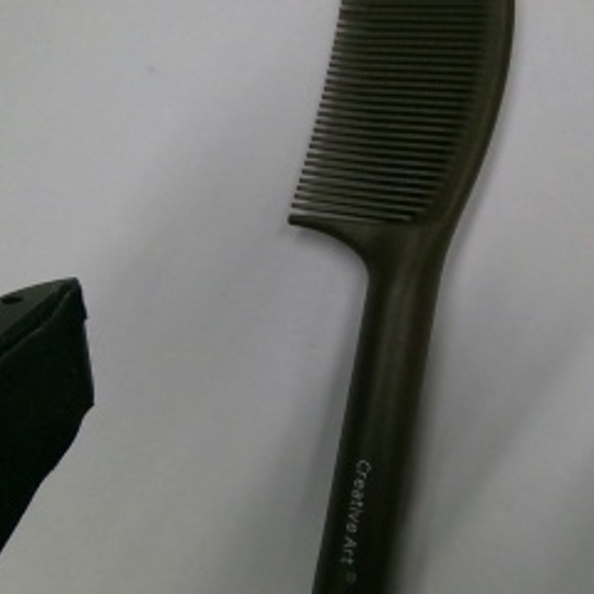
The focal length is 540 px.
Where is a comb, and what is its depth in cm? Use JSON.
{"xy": [421, 53], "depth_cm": 15.7}
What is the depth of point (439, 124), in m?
0.153
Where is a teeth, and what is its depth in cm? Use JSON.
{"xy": [404, 80], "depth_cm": 15.7}
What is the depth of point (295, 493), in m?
0.153
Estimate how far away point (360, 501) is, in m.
0.135
